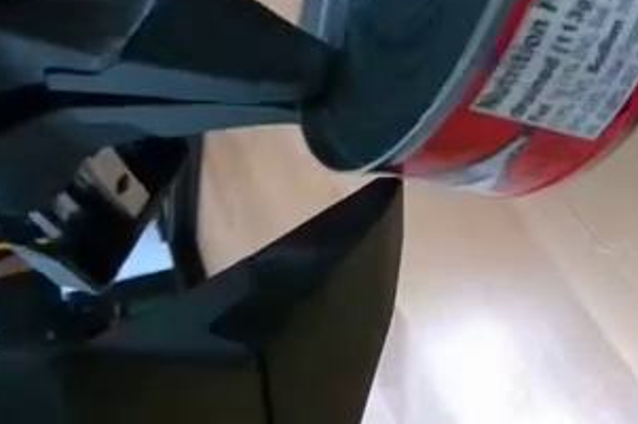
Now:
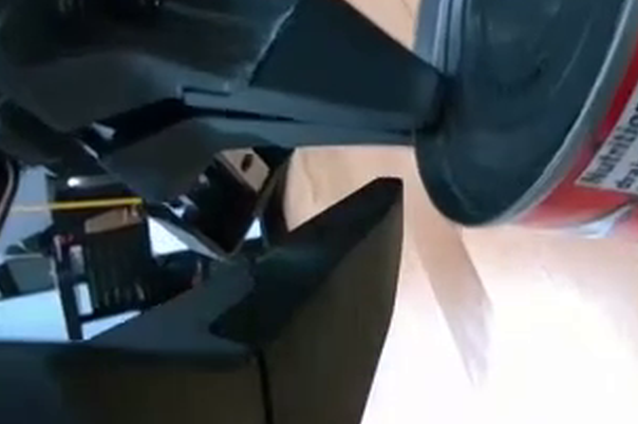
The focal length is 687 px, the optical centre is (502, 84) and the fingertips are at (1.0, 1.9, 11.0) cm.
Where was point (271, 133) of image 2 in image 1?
[147, 121]
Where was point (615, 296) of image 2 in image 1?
[541, 327]
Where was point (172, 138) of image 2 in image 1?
[31, 134]
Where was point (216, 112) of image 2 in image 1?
[84, 99]
